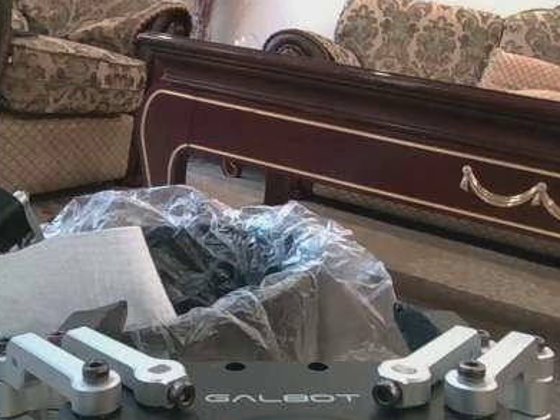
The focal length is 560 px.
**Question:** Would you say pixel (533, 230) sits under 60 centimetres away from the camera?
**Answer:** no

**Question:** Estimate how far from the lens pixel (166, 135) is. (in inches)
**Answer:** The z-distance from the camera to pixel (166, 135) is 43.0 inches.

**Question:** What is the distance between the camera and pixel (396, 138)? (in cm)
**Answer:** Looking through the camera, pixel (396, 138) is about 95.5 centimetres away.

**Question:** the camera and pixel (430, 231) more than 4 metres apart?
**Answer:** no

